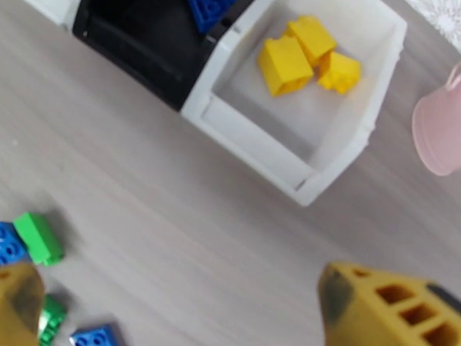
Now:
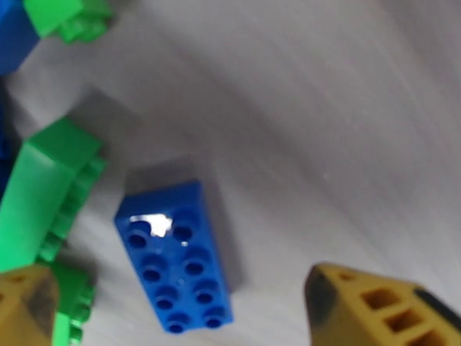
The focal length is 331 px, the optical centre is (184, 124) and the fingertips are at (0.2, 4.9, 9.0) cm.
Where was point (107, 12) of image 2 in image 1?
[60, 254]
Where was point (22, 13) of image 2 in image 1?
[27, 254]
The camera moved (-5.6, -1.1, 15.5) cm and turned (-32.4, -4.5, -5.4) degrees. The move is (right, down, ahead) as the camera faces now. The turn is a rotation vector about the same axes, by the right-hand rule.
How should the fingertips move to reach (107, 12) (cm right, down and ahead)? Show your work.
Same point in image 1: (60, 254)
Lens distortion: too large to triangulate
Depth by eye ≈ 10.2 cm
Right of the camera ≈ -2.5 cm
Down from the camera ≈ -3.7 cm
Offset = (right, down, depth) − fingertips = (-2.5, -3.7, 10.2) − (0.2, 4.9, 9.0) = (-2.7, -8.6, 1.2) cm
Between the fingers? no
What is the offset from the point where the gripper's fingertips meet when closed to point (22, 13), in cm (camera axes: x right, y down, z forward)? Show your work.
Same point in image 1: (27, 254)
Lens distortion: too large to triangulate
Depth by eye ≈ 8.4 cm
Right of the camera ≈ -4.8 cm
Down from the camera ≈ -3.3 cm
Offset = (right, down, depth) − fingertips = (-4.8, -3.3, 8.4) − (0.2, 4.9, 9.0) = (-5.0, -8.2, -0.6) cm
Between the fingers? no
